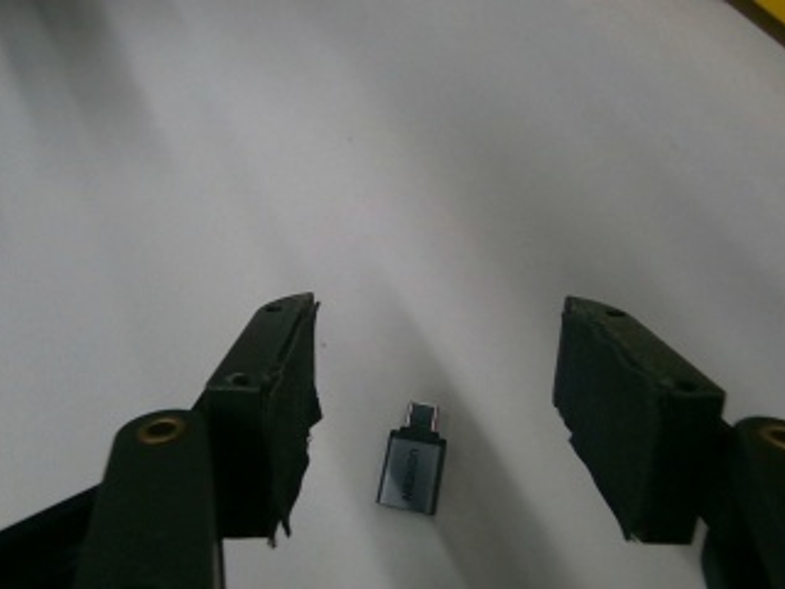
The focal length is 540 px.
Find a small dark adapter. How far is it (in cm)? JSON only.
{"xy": [413, 472], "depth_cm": 13.0}
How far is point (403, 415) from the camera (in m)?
0.143
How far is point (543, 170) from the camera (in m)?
0.170
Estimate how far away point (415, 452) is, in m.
0.131
